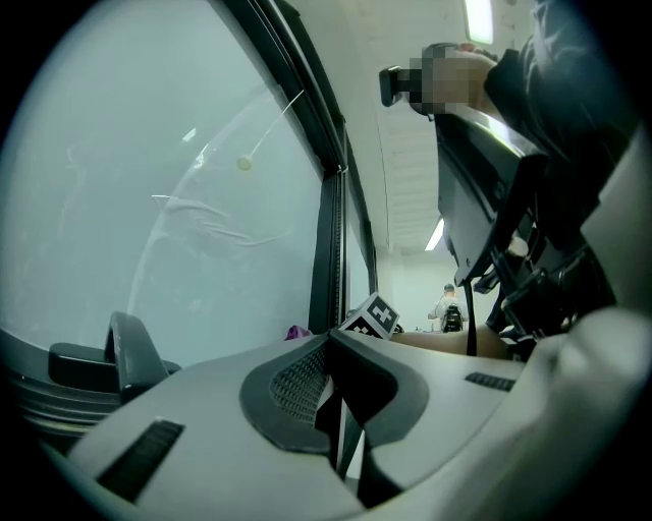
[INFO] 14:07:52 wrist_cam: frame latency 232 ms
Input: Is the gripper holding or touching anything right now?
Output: It doesn't appear to be holding anything.
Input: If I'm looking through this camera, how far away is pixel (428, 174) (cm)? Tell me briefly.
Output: The image puts pixel (428, 174) at a depth of 171.0 cm.
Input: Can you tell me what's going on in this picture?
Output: A fisheye view past a pale gripper with dark fingertips shows a large whitish panel with a dark frame on the left, a person's arm and dark equipment on the right, and another person in the background of a white room.
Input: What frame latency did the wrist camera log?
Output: 232 ms
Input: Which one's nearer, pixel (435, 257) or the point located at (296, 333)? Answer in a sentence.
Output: Between pixel (435, 257) and the point located at (296, 333), the one closer to the camera is the point located at (296, 333).
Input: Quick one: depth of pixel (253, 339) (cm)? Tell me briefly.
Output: Looking through the camera, pixel (253, 339) is about 23.1 cm away.
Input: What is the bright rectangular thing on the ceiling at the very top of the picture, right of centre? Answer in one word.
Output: Light
